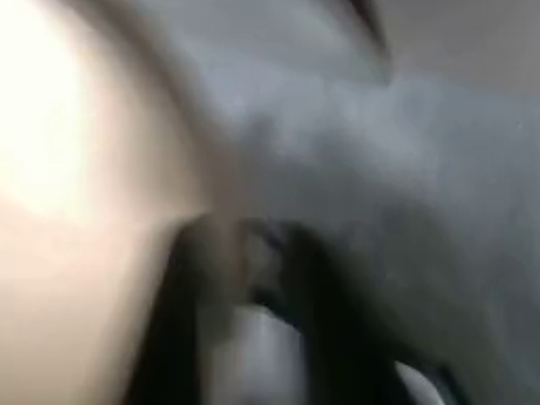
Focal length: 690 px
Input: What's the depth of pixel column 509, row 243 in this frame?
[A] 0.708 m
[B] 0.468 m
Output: [A] 0.708 m
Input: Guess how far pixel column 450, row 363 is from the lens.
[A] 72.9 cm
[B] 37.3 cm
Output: [A] 72.9 cm
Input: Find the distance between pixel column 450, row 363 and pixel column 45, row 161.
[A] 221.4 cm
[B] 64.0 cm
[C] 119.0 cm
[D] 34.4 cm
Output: [B] 64.0 cm
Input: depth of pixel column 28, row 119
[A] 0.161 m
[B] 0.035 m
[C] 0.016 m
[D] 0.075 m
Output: [A] 0.161 m
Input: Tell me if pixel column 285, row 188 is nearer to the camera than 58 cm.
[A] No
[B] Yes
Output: [A] No
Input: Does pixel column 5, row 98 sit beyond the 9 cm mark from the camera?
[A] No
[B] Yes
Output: [B] Yes
